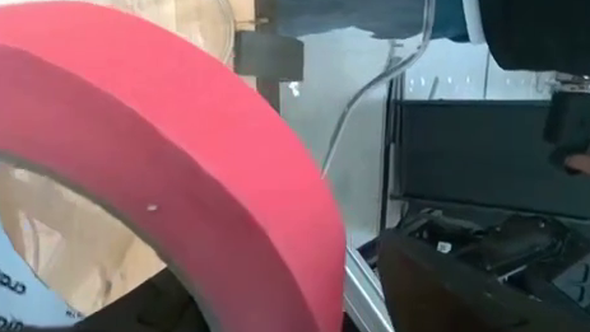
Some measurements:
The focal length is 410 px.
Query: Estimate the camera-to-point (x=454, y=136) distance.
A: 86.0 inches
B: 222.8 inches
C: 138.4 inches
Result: A
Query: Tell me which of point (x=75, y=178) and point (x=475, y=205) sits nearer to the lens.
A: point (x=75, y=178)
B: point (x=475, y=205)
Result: A
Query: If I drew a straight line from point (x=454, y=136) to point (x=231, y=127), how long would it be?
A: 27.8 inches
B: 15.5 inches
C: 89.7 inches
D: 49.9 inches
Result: C
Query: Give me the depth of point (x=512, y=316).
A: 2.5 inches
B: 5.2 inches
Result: A
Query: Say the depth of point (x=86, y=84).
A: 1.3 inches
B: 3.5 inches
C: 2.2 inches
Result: C
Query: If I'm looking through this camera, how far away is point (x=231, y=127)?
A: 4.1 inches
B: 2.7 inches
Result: B
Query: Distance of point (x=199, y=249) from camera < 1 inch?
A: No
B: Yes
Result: A
